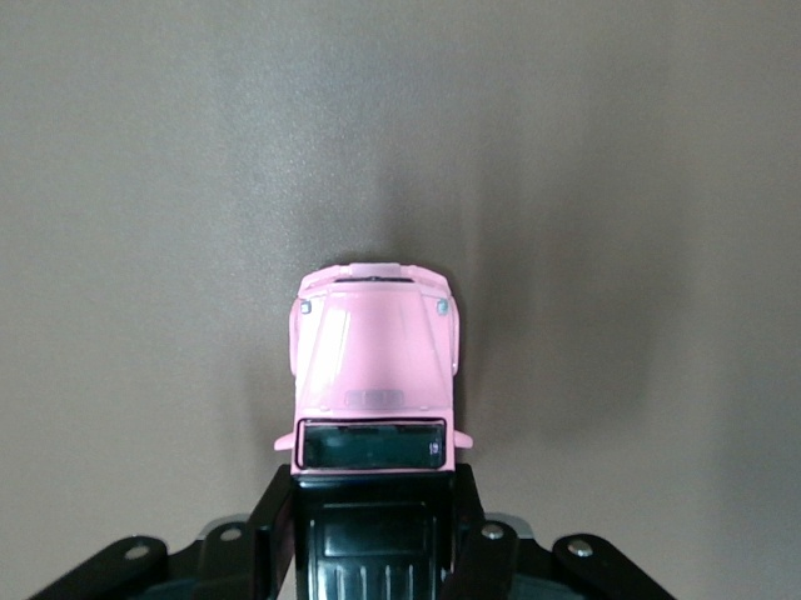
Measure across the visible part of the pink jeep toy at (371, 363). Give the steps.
Physical span: about 6.0 cm
Opposite edges: (369, 263), (374, 471)
Span in the image = sqrt((374 - 369)^2 + (471 - 263)^2) = 208 px
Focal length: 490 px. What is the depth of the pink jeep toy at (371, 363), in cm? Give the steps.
Distance = focal length * physical span / span in the image = 490 * 6.0 / 208 = 14.1 cm
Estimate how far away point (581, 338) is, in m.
0.165
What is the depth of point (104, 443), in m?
0.172
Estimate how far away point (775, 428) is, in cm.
17.2
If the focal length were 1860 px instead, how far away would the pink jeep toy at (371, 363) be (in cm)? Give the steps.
Distance = focal length * physical span / span in the image = 1860 * 6.0 / 208 = 53.7 cm
